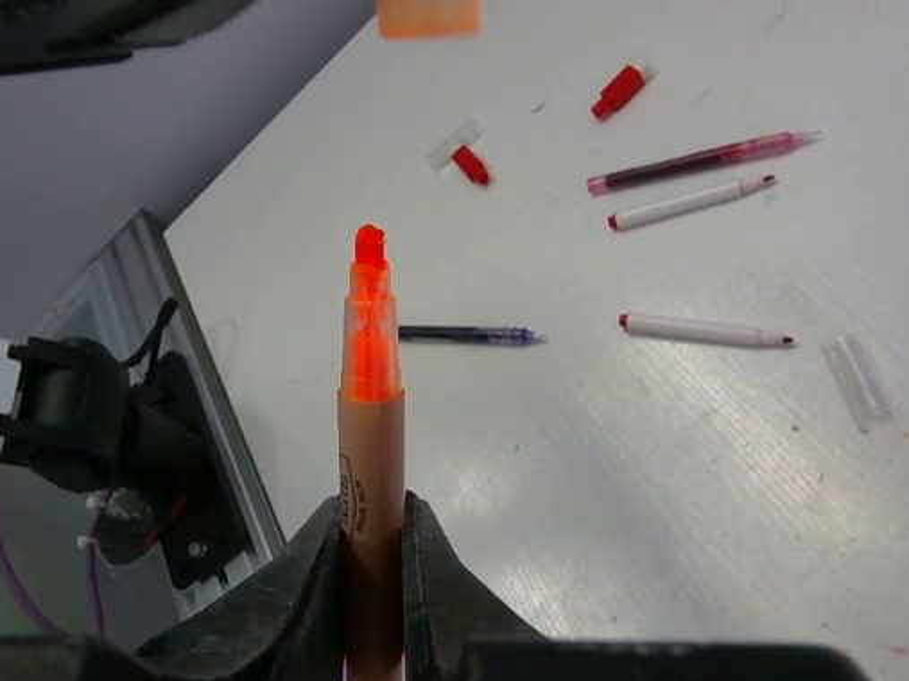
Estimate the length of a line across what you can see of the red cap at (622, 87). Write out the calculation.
Real size: about 4.6 cm
Endpoints: (594, 116), (644, 66)
Size in pixels = sqrt((644 - 594)^2 + (116 - 66)^2) = 71 px
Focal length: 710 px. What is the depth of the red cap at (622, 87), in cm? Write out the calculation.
Depth = focal length * real size / size in pixels = 710 * 4.6 / 71 = 46.0 cm
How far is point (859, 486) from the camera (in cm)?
31.3
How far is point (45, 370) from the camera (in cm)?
43.2
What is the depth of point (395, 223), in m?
0.516
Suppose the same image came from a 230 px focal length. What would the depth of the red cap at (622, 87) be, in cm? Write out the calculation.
Depth = focal length * real size / size in pixels = 230 * 4.6 / 71 = 14.9 cm
